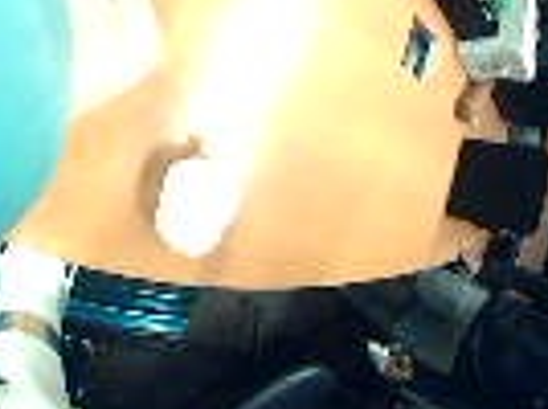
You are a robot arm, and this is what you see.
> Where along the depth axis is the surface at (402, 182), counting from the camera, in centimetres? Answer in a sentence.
The surface at (402, 182) sits 80.8 centimetres from the camera.
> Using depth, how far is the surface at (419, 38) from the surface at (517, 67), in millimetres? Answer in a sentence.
The distance from the surface at (419, 38) to the surface at (517, 67) is 360 millimetres.
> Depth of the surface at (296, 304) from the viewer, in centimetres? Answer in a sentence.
Along the camera's viewing axis, the surface at (296, 304) is 196.5 centimetres out.
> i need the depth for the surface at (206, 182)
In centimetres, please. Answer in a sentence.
The camera sees the surface at (206, 182) at a depth of 41.7 centimetres.
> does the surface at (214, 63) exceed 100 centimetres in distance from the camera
No
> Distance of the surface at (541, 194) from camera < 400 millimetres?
No
